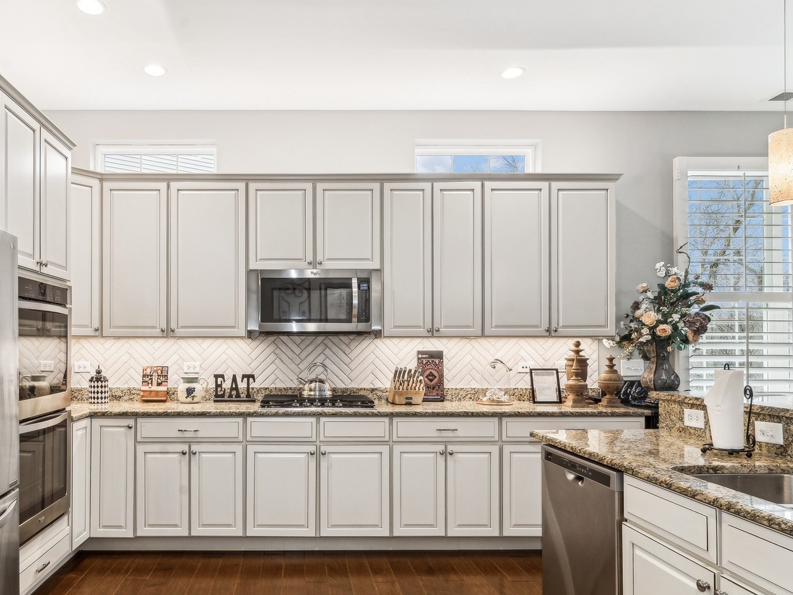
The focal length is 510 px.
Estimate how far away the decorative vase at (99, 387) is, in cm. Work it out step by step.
Edges: (98, 366), (98, 403)
Physical size ≈ 26.2 cm
Size in pixels = 403 - 366 = 37 px
Distance from the camera = focal length * physical size / size in pixels = 510 * 26.2 / 37 = 361.1 cm
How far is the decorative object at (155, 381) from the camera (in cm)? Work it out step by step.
Edges: (154, 365), (154, 402)
Physical size ≈ 26.1 cm
Size in pixels = 402 - 365 = 37 px
Distance from the camera = focal length * physical size / size in pixels = 510 * 26.1 / 37 = 359.8 cm
